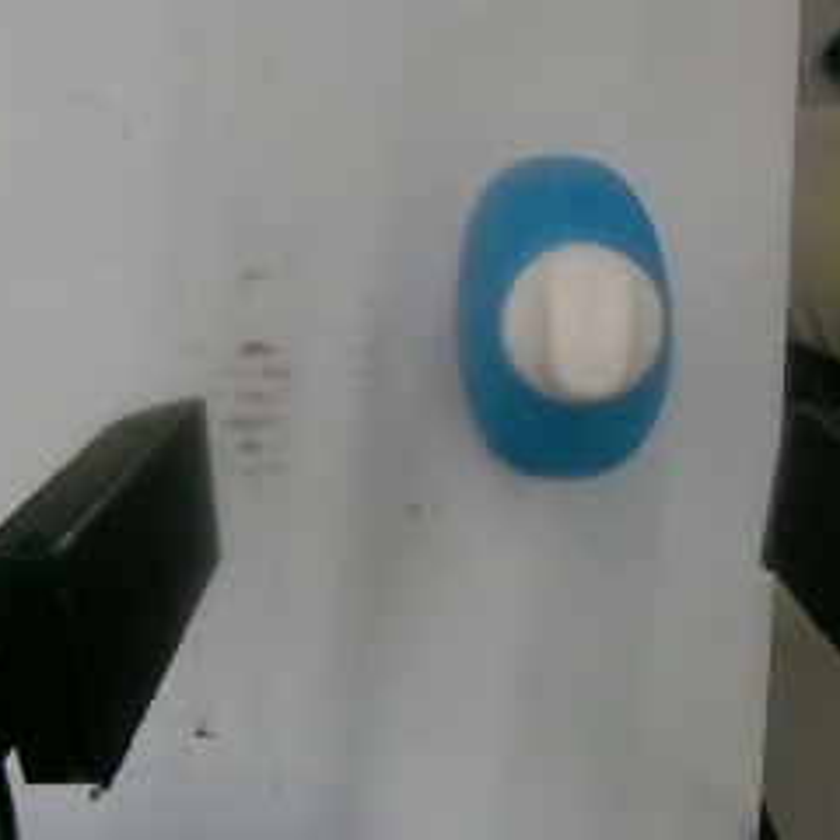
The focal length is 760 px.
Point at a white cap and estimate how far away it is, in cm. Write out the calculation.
Position in the image: (582, 306)
Endpoints: (502, 323), (663, 323)
Size in the image = 663 - 502 = 161 px
Real size ~ 3.3 cm
Depth = focal length * real size / size in the image = 760 * 3.3 / 161 = 15.6 cm
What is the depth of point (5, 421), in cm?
35.7
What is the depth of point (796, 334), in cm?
51.5
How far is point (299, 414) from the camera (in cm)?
34.9
